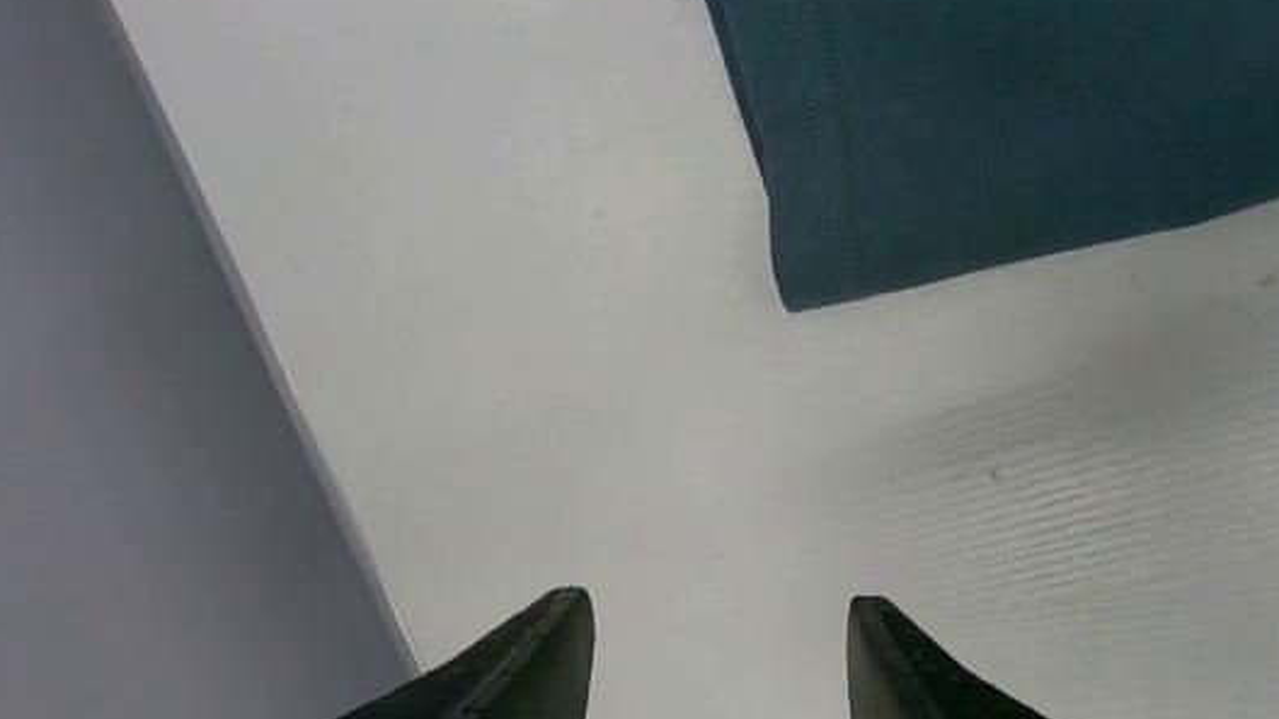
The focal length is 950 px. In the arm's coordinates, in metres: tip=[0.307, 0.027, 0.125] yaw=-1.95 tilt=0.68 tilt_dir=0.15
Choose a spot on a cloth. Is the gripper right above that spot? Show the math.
Cloth: at (974, 85)
Spot straight below the gripper: (892, 448)
Error right in the image ≈ 0.017 m
Error up in the image ≈ 0.087 m
Image right, in the arm's axes = (cos(yaw), sin(yaw)) = (cos(-1.95), sin(-1.95)) = (-0.370, -0.929)
Image up, in the arm's axes = (-sin(yaw), cos(yaw)) = (0.929, -0.370)
Move = error right × image right + error up × image up = 0.017 × (-0.370, -0.929) + 0.087 × (0.929, -0.370) = (0.075, -0.048) m
New position = tip + move = (0.307, 0.027) + (0.075, -0.048) = (0.382, -0.021) m
Length of the move = √(0.075² + (-0.048)²) = 0.089 m
Lined up (within 0.02 m)? 0.089 ≥ 0.02, so no
